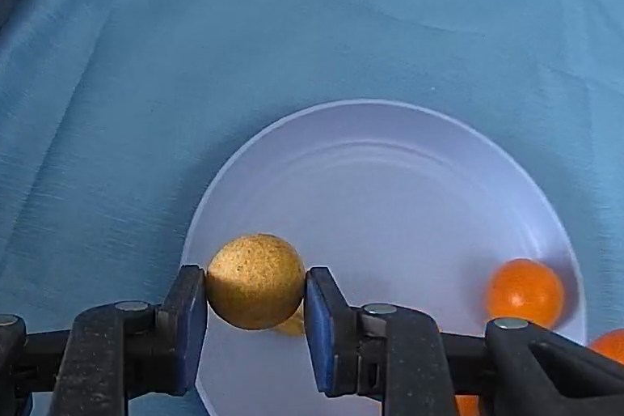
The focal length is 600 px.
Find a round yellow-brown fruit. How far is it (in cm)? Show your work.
Location: (256, 280)
Opposite edges: (255, 234), (255, 329)
Size in pixels = 329 - 234 = 95 px
Physical size: about 2.2 cm
Distance from the camera = focal length * physical size / size in pixels = 600 * 2.2 / 95 = 13.9 cm
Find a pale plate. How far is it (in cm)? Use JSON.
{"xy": [373, 161], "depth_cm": 28.6}
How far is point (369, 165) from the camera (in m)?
0.285
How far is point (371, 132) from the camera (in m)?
0.286
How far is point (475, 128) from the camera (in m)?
0.320
